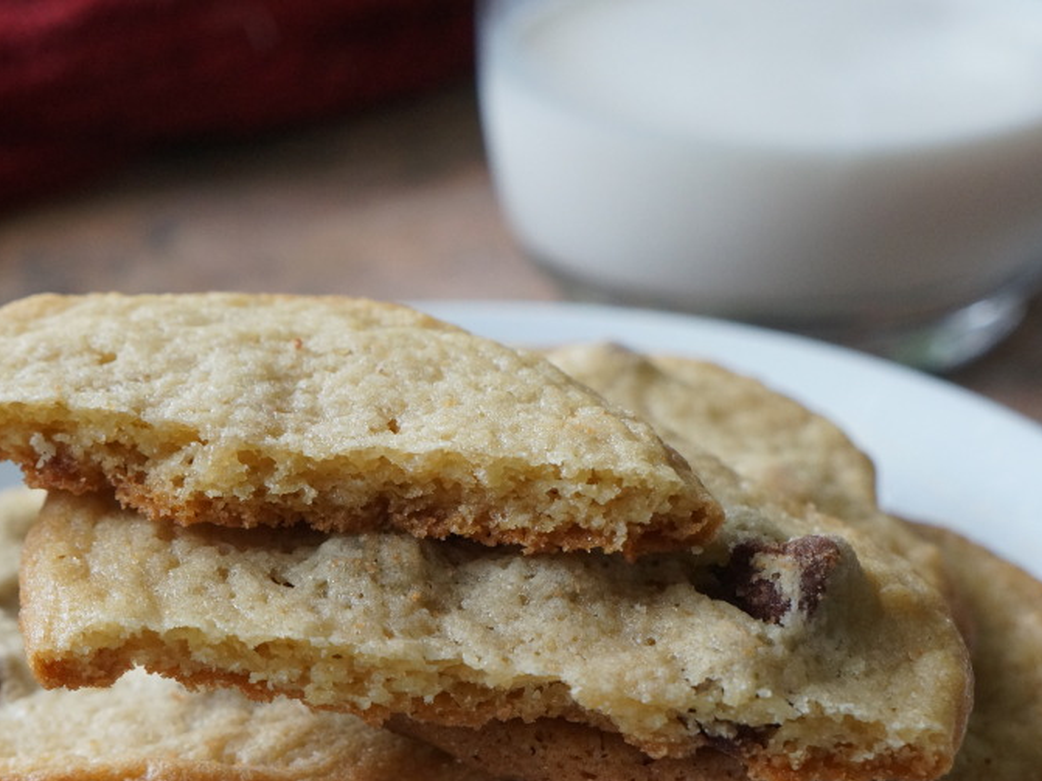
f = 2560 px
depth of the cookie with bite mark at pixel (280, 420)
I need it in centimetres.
Approximately 20.7 centimetres
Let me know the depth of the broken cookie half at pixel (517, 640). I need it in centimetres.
Approximately 20.3 centimetres
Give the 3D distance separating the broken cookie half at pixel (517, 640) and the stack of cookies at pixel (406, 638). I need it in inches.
Approximately 0.4 inches
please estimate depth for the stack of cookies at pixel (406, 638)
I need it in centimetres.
Approximately 20.2 centimetres
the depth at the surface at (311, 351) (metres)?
Approximately 0.220 metres
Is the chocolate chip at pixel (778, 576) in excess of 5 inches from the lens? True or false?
True
